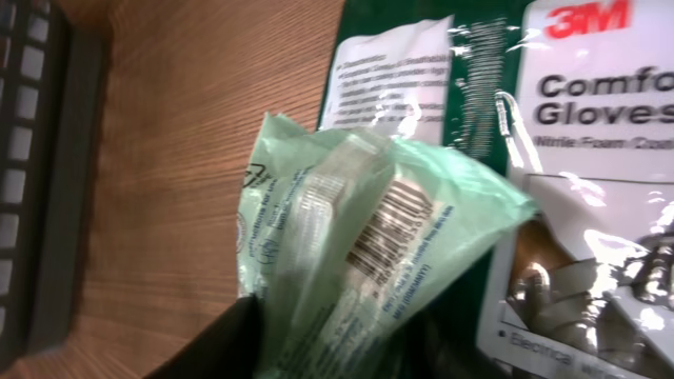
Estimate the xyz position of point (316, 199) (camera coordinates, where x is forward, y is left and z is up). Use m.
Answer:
(0.087, 0.004, -0.003)

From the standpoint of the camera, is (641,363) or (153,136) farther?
(153,136)

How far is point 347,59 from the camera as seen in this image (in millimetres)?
130

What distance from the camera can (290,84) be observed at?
0.166 meters

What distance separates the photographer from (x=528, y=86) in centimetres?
9.2

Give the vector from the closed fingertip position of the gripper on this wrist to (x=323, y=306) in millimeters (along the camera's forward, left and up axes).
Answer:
(-11, 2, 6)

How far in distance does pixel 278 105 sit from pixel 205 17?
110 millimetres

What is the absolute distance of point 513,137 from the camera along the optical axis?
0.093m

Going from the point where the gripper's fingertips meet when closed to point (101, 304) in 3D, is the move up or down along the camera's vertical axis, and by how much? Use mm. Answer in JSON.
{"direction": "down", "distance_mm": 57}

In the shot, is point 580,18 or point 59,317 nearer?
point 580,18

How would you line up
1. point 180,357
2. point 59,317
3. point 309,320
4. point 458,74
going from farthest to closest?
point 59,317
point 458,74
point 309,320
point 180,357

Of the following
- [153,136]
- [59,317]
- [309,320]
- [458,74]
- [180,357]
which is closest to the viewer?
[180,357]

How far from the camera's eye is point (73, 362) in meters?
0.286

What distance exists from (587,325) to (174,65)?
269 mm

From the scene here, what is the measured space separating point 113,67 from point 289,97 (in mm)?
254

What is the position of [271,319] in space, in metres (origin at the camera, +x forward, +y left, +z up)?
(0.088, 0.016, -0.034)

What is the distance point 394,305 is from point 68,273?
33.7 centimetres

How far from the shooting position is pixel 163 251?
218mm

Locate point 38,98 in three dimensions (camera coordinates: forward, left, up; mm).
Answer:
(293, 256, 78)

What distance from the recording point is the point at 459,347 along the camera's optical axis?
0.213 feet

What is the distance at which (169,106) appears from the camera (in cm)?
24.1

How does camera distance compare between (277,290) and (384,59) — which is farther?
(384,59)

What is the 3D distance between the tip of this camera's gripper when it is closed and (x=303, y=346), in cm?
1.4

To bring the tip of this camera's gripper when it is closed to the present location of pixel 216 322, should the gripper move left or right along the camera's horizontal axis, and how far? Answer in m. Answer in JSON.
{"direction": "left", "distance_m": 0.026}

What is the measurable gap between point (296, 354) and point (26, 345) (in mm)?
324

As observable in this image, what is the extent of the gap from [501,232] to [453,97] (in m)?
0.048

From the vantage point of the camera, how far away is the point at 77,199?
0.313m
